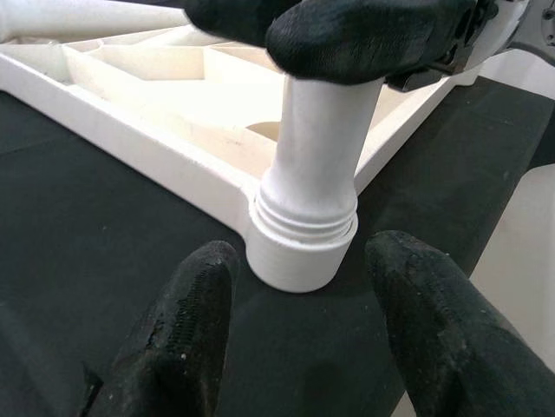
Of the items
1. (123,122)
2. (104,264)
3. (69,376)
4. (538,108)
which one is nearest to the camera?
(69,376)

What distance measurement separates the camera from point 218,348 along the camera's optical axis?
3.04 inches

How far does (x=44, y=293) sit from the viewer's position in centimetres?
16.5

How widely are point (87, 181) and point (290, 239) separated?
150 mm

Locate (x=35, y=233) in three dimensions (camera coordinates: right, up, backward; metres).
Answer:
(-0.134, -0.013, -0.192)

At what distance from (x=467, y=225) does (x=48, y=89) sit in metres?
0.335

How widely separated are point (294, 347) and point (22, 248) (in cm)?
14.9

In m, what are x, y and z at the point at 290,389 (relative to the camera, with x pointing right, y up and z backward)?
(0.005, -0.076, -0.147)

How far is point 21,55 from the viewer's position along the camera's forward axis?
31.6cm

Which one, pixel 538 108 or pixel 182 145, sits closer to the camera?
pixel 182 145

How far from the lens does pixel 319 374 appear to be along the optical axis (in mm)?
154

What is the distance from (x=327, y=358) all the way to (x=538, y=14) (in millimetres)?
192

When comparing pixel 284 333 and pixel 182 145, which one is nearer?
pixel 284 333

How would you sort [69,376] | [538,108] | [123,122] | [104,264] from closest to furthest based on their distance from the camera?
[69,376] → [104,264] → [123,122] → [538,108]

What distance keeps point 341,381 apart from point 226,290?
96mm

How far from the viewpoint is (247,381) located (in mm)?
147

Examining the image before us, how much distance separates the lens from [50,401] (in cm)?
13.1

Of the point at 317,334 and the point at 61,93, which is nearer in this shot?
the point at 317,334

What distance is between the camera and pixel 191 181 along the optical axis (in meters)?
0.219

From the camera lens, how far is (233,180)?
0.199 m

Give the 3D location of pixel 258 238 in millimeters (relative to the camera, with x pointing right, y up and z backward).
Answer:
(-10, -15, -172)

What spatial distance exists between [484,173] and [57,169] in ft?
1.144

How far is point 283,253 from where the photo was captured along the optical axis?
0.167m
